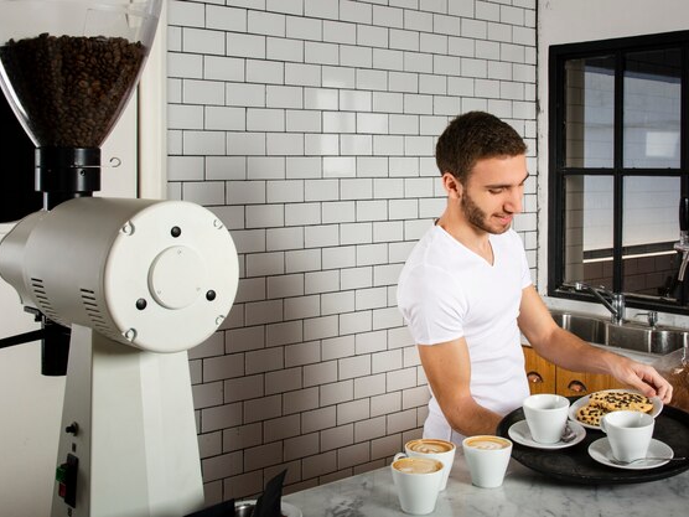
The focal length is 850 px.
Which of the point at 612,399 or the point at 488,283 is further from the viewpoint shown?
the point at 488,283

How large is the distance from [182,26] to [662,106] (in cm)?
222

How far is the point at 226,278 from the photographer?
1.48 metres

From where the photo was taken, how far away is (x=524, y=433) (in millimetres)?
2072

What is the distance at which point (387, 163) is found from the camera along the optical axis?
3.72 m

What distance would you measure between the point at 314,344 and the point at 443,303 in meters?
1.16

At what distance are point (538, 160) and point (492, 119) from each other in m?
1.90

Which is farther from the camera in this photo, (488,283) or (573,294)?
(573,294)

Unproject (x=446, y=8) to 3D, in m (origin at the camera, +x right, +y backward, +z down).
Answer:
(0.47, -3.92, -1.15)

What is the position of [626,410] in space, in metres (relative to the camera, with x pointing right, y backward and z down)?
(0.65, -1.96, 0.35)

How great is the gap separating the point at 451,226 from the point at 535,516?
1086 mm

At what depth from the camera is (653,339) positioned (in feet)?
12.6

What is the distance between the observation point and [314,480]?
3551 mm

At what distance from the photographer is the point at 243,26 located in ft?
10.5

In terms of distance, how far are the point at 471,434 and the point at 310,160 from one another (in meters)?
1.50

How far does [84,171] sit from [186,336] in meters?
0.45

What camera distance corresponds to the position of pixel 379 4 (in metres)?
3.65

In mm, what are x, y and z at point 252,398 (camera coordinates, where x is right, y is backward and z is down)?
(-360, -3314, 545)

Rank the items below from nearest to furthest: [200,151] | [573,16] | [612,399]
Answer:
[612,399]
[200,151]
[573,16]

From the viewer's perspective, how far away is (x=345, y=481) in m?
1.97

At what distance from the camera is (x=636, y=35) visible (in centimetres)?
392

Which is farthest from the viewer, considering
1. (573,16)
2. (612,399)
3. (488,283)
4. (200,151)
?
(573,16)

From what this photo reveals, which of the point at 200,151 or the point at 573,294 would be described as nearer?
the point at 200,151
